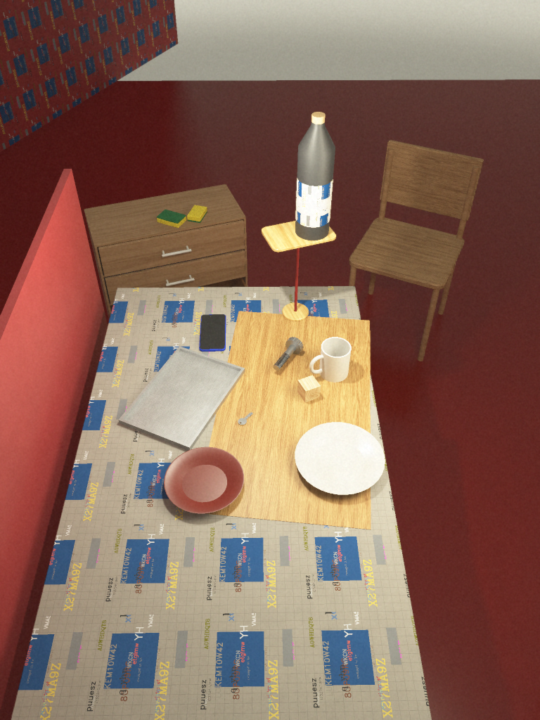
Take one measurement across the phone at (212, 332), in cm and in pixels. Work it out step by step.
True size ~ 7.1 cm
Endpoints: (200, 332), (225, 333)
Size in pixels = sqrt((225 - 200)**2 + (333 - 332)**2) = 25 px
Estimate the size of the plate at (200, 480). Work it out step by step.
True size ~ 17.7 cm
Endpoints: (164, 480), (243, 480)
Size in pixels = 243 - 164 = 79 px
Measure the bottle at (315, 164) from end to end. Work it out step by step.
True size ~ 31.6 cm
Endpoints: (311, 240), (318, 111)
Size in pixels = sqrt((318 - 311)**2 + (240 - 111)**2) = 129 px
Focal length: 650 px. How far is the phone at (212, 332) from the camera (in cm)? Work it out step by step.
Depth = focal length * true size / size in pixels = 650 * 7.1 / 25 = 184.6 cm
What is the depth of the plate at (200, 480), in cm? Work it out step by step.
Depth = focal length * true size / size in pixels = 650 * 17.7 / 79 = 145.6 cm
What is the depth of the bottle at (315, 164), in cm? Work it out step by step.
Depth = focal length * true size / size in pixels = 650 * 31.6 / 129 = 159.2 cm
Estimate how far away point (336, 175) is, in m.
4.357
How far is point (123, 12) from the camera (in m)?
5.314
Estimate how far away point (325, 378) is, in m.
1.678
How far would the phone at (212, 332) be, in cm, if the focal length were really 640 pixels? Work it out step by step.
Depth = focal length * true size / size in pixels = 640 * 7.1 / 25 = 181.8 cm
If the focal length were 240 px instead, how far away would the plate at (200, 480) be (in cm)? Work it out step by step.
Depth = focal length * true size / size in pixels = 240 * 17.7 / 79 = 53.8 cm
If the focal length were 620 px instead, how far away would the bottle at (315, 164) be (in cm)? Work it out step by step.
Depth = focal length * true size / size in pixels = 620 * 31.6 / 129 = 151.9 cm
